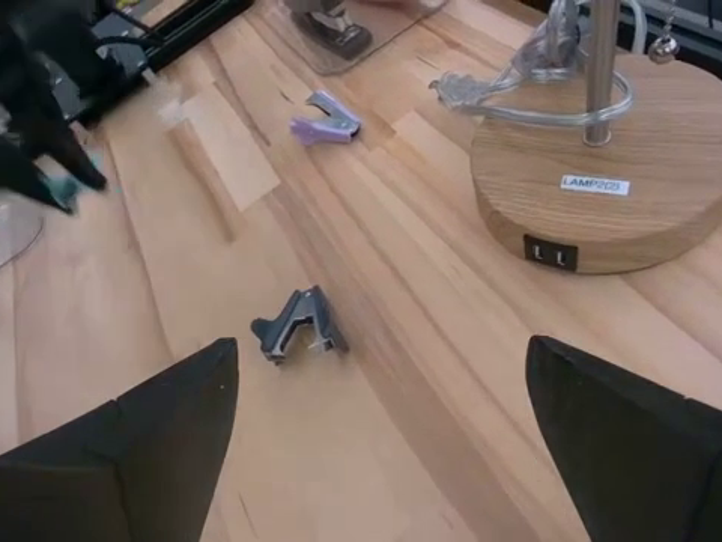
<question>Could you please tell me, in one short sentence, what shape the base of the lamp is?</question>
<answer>The lamp's base is a thick, round disc.</answer>
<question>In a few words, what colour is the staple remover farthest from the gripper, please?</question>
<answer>Light purple</answer>
<question>Kindly provide the distance between point column 522, row 271 and the grey staple remover located at column 297, row 319. I need it in centimeters. No need to be exact. Tell me briefly.</question>
<answer>They're about 14 cm apart.</answer>
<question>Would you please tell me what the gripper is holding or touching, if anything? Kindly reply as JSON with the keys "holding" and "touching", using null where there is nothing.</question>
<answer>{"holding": null, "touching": null}</answer>
<question>Guess how far point column 224, row 520 is from the lens. I need it in centimeters. No need to be exact. Tell me briefly.</question>
<answer>Maybe 27 cm.</answer>
